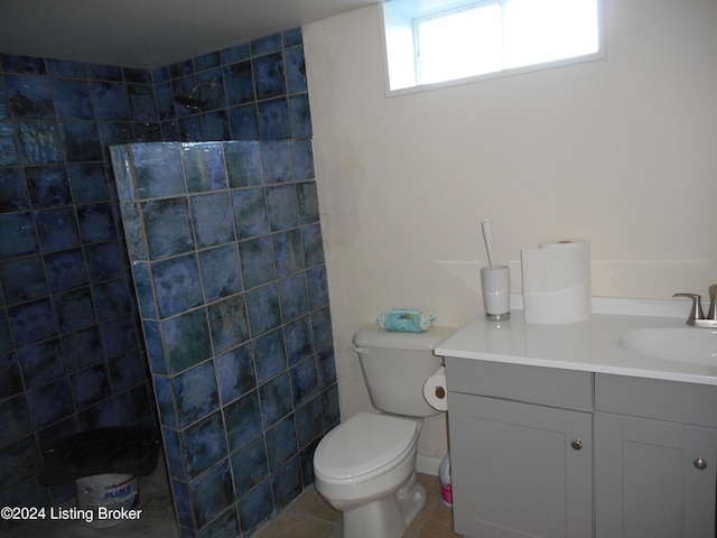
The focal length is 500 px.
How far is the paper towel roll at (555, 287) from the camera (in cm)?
175.3
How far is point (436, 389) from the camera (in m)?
1.882
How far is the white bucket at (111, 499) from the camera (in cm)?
217.0
